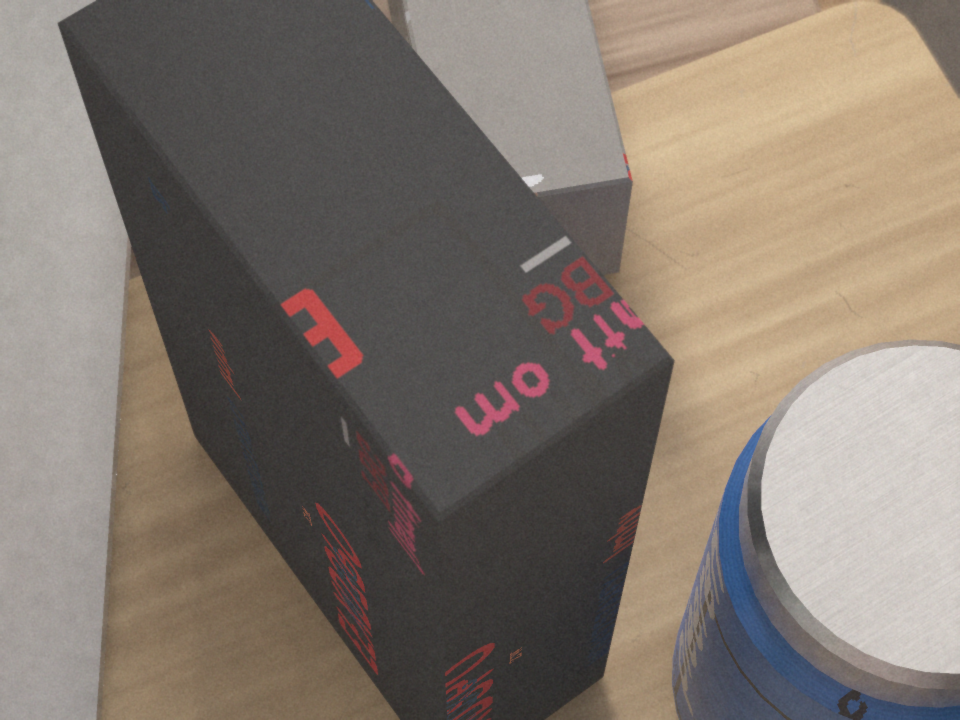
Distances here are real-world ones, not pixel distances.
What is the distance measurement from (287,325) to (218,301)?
1.61 inches

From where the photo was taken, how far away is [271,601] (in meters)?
0.437

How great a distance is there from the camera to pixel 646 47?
1.628ft

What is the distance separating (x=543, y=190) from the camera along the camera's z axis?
427 mm

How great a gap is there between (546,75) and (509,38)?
0.012 m

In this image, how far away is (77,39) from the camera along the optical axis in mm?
299

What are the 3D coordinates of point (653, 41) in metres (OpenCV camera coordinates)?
(0.042, -0.077, 0.497)

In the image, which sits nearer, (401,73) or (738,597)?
(401,73)

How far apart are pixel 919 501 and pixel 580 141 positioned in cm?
13.5

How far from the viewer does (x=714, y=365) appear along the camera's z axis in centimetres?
45.9

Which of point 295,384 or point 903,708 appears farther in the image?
point 903,708

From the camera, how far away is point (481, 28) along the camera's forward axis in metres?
0.443

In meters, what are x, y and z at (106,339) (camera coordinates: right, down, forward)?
(-0.083, -0.005, 0.455)

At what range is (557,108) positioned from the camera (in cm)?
43.5

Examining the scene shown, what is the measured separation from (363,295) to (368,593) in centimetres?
9.3

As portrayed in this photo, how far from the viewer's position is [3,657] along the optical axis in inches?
16.77

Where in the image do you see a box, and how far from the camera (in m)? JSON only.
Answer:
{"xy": [381, 341], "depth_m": 0.280}

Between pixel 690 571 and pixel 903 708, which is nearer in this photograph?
pixel 903 708
